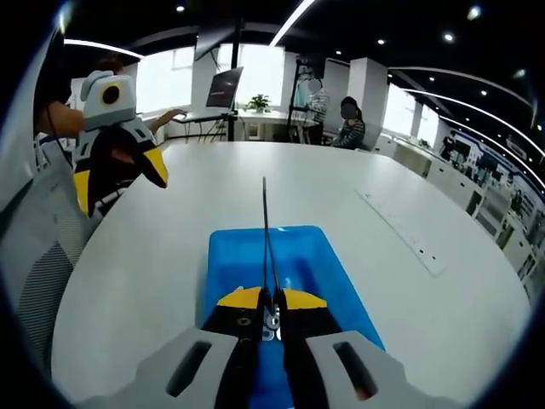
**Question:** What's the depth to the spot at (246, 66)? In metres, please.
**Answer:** Estimated at 3.22 metres.

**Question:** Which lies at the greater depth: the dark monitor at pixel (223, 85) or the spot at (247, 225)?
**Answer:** The dark monitor at pixel (223, 85).

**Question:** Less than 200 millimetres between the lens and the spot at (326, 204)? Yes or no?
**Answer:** No

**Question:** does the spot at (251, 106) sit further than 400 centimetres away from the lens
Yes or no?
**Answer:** No

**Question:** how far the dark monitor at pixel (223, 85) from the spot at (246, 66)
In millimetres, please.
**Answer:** I'd say 3658 millimetres.

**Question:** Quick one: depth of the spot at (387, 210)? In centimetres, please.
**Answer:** Roughly 36 centimetres from the viewpoint.

